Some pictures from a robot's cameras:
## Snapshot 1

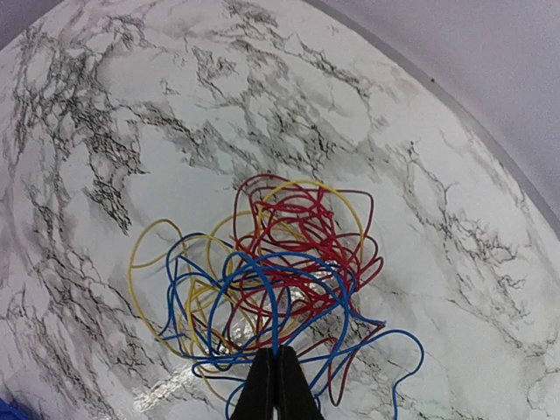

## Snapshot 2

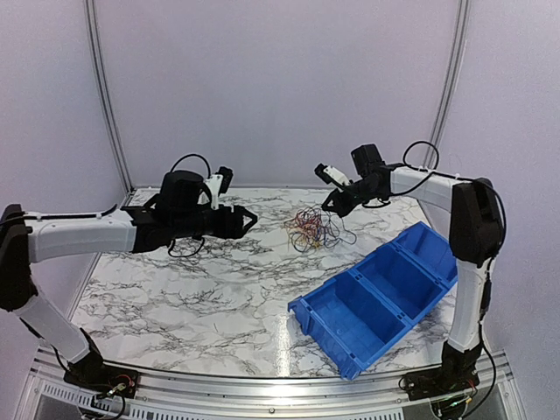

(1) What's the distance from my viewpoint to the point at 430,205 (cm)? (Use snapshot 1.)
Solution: Around 23.2 cm.
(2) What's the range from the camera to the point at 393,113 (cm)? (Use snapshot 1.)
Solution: Around 26.4 cm.
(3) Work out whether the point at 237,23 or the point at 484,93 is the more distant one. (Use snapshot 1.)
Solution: The point at 237,23.
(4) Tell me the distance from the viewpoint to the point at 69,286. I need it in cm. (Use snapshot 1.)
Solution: Around 22.0 cm.
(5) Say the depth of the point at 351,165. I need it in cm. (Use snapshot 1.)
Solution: Around 24.7 cm.
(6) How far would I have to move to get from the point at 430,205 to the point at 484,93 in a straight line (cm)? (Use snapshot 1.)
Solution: Around 14.4 cm.
